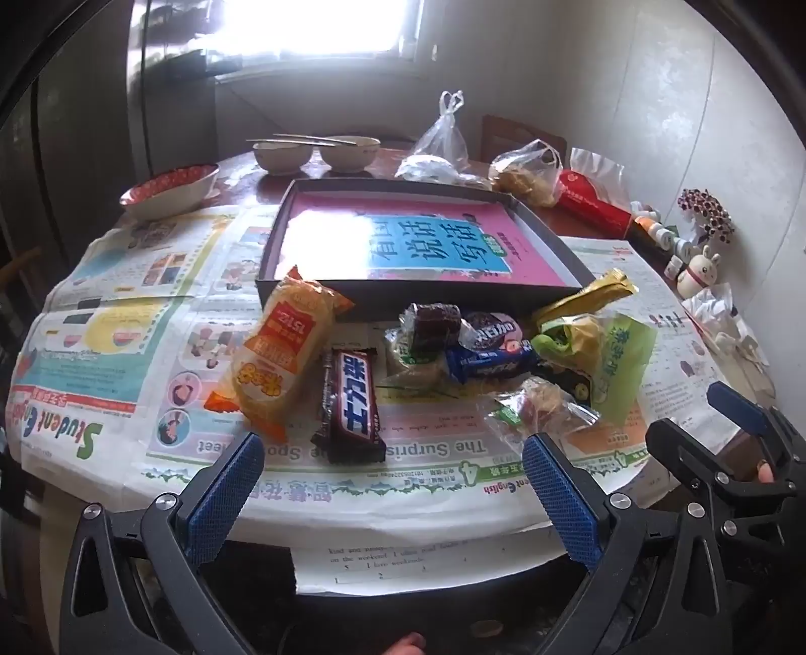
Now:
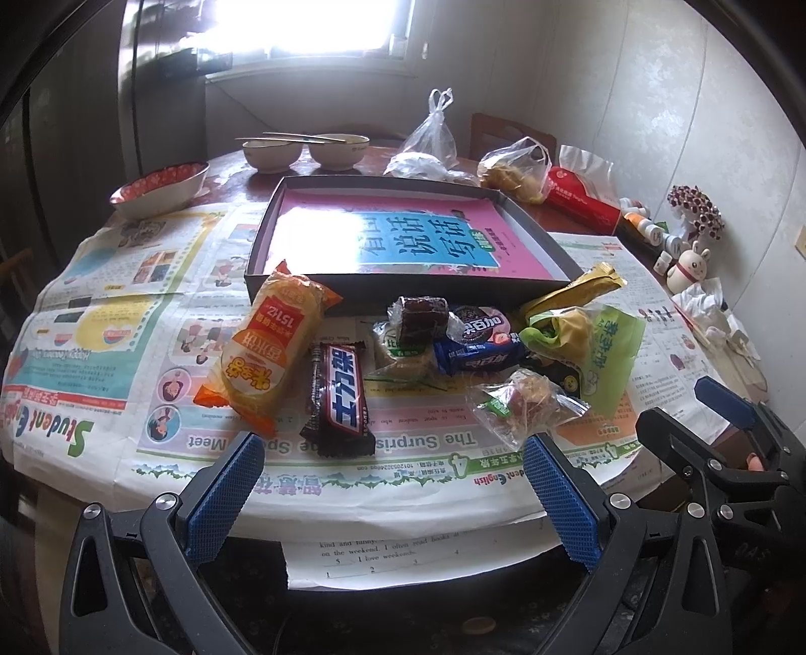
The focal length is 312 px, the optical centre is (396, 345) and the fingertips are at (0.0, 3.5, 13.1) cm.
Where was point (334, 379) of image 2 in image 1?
[345, 386]
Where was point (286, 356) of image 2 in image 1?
[297, 362]
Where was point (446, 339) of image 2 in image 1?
[457, 347]
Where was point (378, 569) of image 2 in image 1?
[386, 575]
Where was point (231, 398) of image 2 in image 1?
[242, 404]
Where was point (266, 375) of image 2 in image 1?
[277, 381]
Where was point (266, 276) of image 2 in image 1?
[277, 282]
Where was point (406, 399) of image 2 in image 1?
[417, 406]
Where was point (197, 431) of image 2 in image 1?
[207, 436]
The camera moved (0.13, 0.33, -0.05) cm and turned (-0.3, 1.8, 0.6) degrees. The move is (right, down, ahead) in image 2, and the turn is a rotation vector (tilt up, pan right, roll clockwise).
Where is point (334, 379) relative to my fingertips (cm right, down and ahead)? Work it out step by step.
Match in image 1: (345, 386)
Lens distortion: small
Without the rotation = (345, 386) rotated by (0.3, -1.8, -0.6) degrees = (335, 385)
Shift in y = 385 - 379 = 6 px, too small to triangulate
Estimated depth ≈ 17.0 cm
Right of the camera = (x - centre x) · depth / focal length = (334 - 396) · 17.0 / 312 = -3.4 cm
Down from the camera = (y - centre y) · depth / focal length = (379 - 345) · 17.0 / 312 = 1.9 cm
From the fingertips = (right, down, depth) - fingertips = (-3.4, 1.9, 17.0) - (0.0, 3.5, 13.1) = (-3.4, -1.6, 3.9) cm
Is that point where the fingertips would close? no
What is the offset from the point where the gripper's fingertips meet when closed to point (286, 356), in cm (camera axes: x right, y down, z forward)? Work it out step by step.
Match in image 1: (297, 362)
Lens distortion: small
Without the rotation = (297, 362) rotated by (0.3, -1.8, -0.6) degrees = (286, 362)
Shift in y = 362 - 356 = 6 px, too small to triangulate
Estimated depth ≈ 16.6 cm
Right of the camera ≈ -6.1 cm
Down from the camera ≈ 0.6 cm
From the fingertips = (right, down, depth) - fingertips = (-6.1, 0.6, 16.6) - (0.0, 3.5, 13.1) = (-6.1, -2.9, 3.5) cm
Is that point where the fingertips would close? no
